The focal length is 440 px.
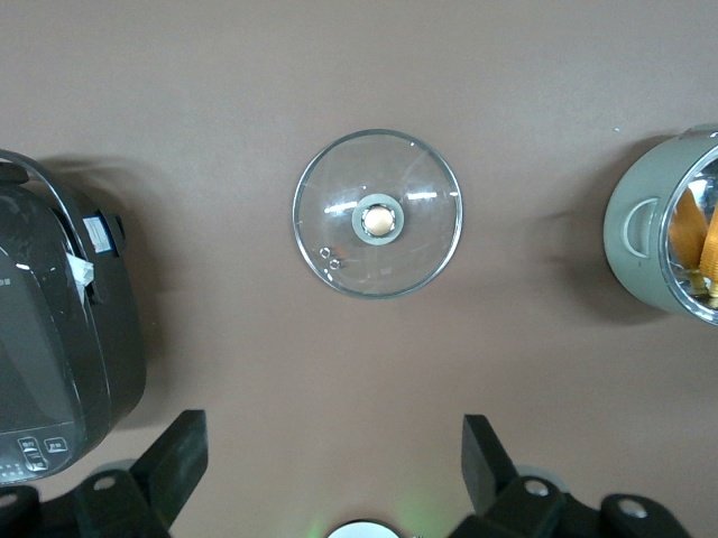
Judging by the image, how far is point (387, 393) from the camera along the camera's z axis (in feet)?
2.23

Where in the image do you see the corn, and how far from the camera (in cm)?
(686, 225), 56.8 cm

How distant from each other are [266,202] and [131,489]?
547 mm

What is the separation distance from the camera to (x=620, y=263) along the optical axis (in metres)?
0.59

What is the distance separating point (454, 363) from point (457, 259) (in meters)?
0.16

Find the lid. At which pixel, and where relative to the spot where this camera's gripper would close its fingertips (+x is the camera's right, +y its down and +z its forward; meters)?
(376, 213), offset (0.029, -0.143, 0.417)

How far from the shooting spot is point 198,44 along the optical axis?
579 mm

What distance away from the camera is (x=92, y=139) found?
60.0 centimetres

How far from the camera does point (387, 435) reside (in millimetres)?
693

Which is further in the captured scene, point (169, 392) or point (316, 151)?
point (169, 392)

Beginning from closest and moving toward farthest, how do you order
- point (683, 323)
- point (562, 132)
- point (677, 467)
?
point (562, 132) < point (683, 323) < point (677, 467)

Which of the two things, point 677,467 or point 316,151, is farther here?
point 677,467

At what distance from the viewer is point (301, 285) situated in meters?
0.65

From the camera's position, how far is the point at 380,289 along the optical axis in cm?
64.7

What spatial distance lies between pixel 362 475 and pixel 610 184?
1.927 ft

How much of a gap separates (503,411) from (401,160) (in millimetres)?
422

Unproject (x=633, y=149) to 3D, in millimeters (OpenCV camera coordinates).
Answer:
(384, -176, 612)

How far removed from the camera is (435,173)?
61.5cm

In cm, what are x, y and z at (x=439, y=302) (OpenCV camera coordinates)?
(11.5, 4.2, 65.2)
